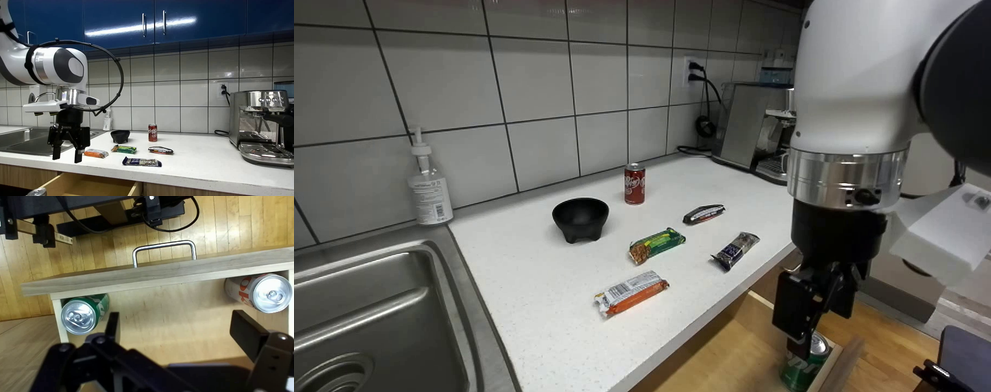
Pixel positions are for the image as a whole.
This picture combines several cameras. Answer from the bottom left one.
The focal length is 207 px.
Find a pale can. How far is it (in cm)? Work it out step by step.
Position in the image: (262, 292)
Edges: (257, 274), (259, 311)
Size in pixels = sqrt((259 - 257)^2 + (311 - 274)^2) = 37 px
True size: about 5.4 cm
Distance from the camera = focal length * true size / size in pixels = 207 * 5.4 / 37 = 30.2 cm
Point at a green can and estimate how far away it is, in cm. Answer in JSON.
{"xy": [83, 314], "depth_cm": 30.7}
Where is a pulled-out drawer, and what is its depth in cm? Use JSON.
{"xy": [180, 270], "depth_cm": 28.8}
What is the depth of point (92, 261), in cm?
109.1
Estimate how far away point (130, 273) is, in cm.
29.0
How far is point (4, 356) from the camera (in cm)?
60.7
